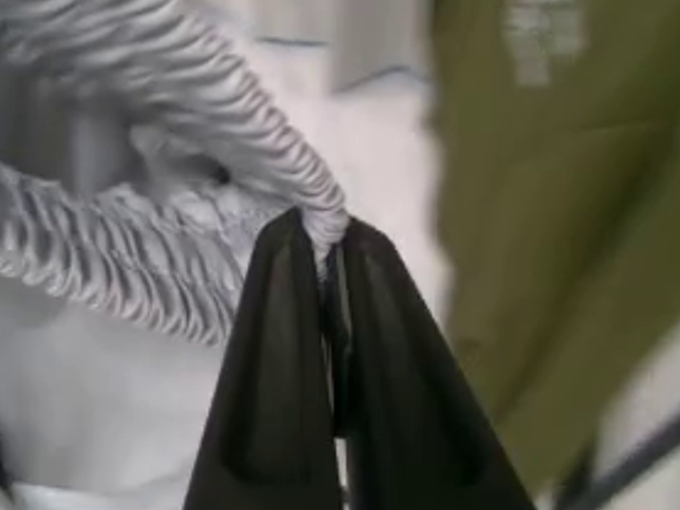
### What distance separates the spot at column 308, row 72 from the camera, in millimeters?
1406 millimeters

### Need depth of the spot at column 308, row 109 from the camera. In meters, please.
1.349 meters

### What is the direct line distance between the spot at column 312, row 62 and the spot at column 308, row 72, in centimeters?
2.4 centimeters

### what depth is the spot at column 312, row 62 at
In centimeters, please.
141.7 centimeters

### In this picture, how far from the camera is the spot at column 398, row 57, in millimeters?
1347 millimeters

